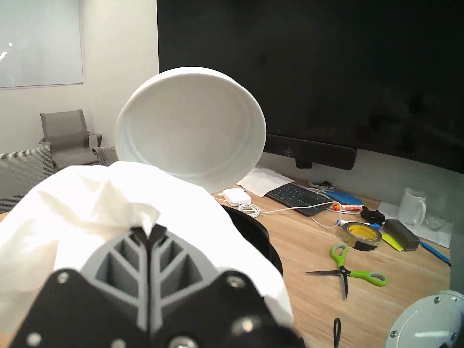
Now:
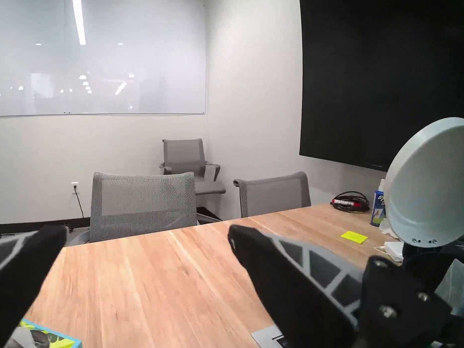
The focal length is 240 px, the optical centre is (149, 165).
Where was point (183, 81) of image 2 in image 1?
[58, 49]
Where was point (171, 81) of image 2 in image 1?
[44, 49]
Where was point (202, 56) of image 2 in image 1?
[77, 23]
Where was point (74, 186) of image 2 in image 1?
out of view
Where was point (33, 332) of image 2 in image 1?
out of view
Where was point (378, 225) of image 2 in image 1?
hidden
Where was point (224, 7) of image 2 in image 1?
out of view
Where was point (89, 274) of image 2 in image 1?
out of view
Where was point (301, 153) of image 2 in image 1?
hidden
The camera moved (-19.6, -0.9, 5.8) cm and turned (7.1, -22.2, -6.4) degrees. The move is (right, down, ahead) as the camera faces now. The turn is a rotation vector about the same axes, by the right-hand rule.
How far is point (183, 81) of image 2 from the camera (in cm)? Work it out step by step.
Same point in image 1: (58, 49)
Lens distortion: too large to triangulate
Estimated depth ≈ 251.1 cm
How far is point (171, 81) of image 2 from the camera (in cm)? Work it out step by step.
Same point in image 1: (44, 49)
Lens distortion: too large to triangulate
Estimated depth ≈ 247.9 cm
